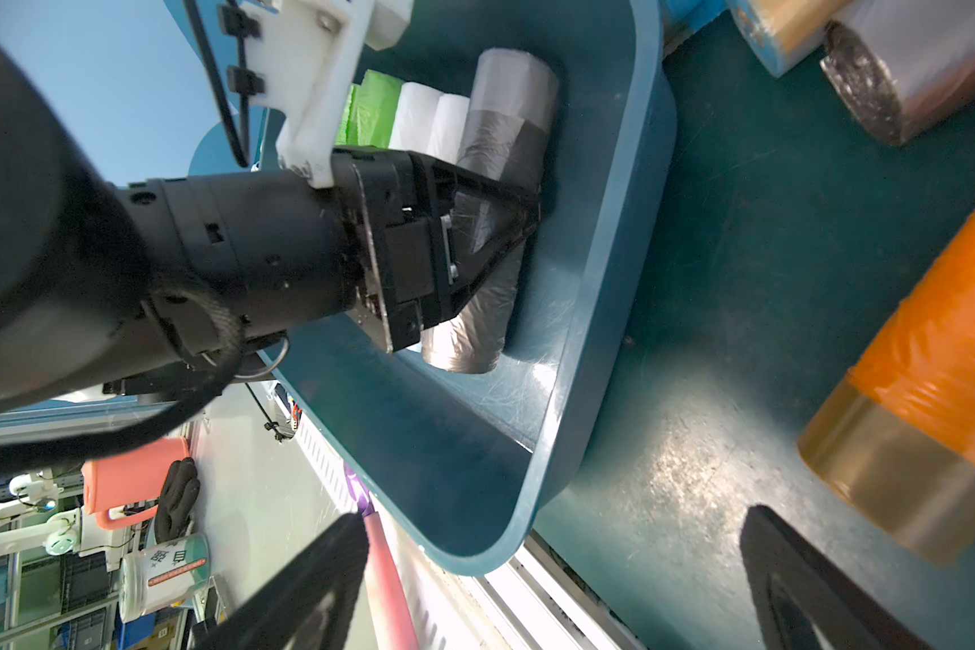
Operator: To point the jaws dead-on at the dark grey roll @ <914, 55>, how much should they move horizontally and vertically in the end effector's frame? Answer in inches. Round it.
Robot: 4 inches to the right and 4 inches up
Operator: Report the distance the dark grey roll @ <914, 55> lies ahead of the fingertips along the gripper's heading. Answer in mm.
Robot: 69 millimeters
